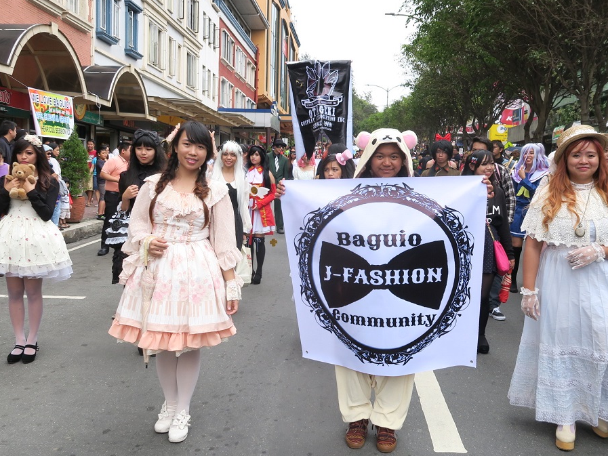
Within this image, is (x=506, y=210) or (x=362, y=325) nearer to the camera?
(x=362, y=325)

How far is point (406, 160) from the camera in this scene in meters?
3.44

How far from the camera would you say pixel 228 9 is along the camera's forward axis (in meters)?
41.2

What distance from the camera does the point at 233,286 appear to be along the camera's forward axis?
3.49 meters

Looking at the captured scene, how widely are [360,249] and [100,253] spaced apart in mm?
7883

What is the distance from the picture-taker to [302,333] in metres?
3.45

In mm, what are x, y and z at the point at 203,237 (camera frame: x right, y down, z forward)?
(-582, 55, 3512)

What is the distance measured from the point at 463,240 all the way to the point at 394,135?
2.35ft

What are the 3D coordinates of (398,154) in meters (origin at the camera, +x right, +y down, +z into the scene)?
(0.55, -0.42, 3.46)

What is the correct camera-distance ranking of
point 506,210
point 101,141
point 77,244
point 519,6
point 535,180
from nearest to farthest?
point 506,210 < point 535,180 < point 77,244 < point 519,6 < point 101,141

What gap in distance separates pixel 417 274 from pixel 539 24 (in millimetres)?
14492

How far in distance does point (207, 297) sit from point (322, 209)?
0.81m

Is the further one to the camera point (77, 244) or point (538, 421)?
point (77, 244)

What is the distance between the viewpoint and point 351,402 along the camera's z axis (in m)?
3.41

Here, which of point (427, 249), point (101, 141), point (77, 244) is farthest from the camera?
point (101, 141)

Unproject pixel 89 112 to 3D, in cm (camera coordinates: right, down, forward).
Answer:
(-717, -386, 2044)

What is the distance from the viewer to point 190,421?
3792 millimetres

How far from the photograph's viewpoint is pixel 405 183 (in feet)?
10.8

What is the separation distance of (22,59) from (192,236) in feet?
50.1

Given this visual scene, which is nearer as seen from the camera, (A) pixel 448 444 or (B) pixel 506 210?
(A) pixel 448 444

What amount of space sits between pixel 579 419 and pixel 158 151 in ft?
12.5

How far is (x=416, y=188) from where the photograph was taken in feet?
10.7

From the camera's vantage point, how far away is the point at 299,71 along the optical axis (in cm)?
858
